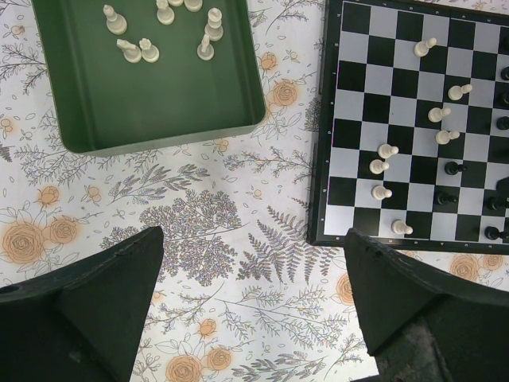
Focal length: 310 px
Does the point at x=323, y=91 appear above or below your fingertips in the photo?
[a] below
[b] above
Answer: b
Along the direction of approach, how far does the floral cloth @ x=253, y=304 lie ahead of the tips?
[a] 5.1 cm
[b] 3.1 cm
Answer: a
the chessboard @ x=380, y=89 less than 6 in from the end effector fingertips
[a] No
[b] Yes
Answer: a
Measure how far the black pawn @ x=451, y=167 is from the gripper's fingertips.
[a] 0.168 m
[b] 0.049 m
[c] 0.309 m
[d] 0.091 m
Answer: c
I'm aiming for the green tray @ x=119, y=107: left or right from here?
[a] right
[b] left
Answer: b
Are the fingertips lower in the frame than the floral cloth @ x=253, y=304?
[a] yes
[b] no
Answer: b
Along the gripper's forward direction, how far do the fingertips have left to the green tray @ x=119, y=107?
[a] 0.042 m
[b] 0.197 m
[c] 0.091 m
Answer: b
